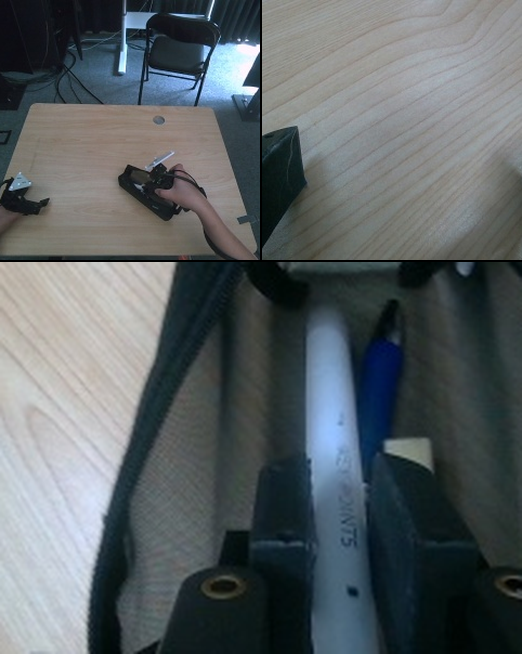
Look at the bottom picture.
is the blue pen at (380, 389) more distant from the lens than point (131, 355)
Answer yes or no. No.
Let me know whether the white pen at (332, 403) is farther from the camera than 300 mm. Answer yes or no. No.
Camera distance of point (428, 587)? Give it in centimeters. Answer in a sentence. The camera sees point (428, 587) at a depth of 7.2 cm.
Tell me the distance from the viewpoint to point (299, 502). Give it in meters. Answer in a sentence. Relative to the camera, point (299, 502) sits at a depth of 0.085 m.
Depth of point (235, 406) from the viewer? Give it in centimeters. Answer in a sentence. The range from the camera to point (235, 406) is 17.4 cm.
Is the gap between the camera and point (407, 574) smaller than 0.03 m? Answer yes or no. No.
